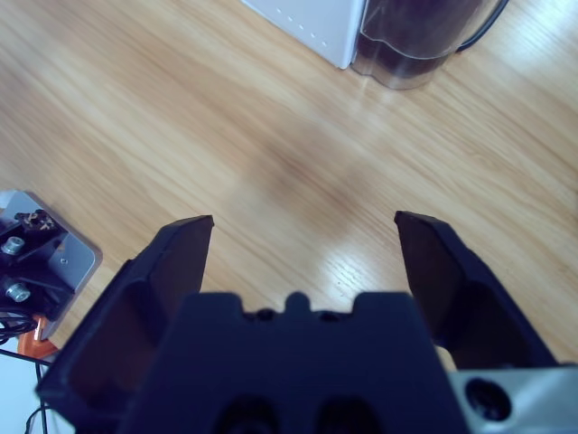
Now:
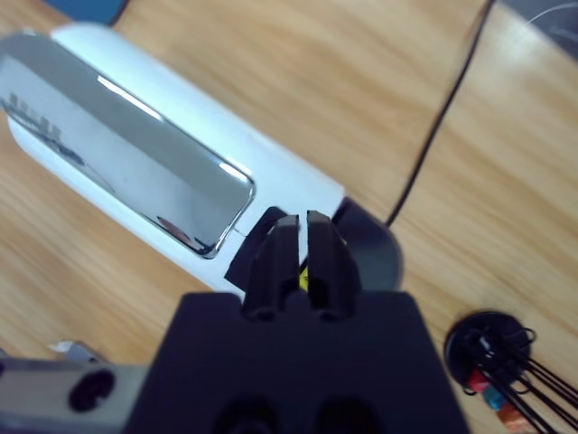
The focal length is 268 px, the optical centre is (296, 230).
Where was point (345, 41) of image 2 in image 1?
out of view
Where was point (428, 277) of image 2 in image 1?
[558, 93]
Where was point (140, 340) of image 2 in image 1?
[116, 189]
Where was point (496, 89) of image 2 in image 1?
out of view
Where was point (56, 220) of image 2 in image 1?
[23, 21]
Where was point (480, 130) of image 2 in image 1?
out of view
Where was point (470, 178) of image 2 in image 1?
out of view
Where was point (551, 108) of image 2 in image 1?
out of view
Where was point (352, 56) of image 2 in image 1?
out of view
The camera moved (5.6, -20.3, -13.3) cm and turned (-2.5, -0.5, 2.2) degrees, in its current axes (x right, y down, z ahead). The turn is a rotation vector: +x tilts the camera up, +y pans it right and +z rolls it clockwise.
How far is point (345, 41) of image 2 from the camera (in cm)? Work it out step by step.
In image 1: out of view, so can't triangulate
Depth ≈ 33.8 cm
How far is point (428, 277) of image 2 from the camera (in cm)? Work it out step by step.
In image 1: (558, 93)
Lens distortion: too large to triangulate
Depth ≈ 35.5 cm
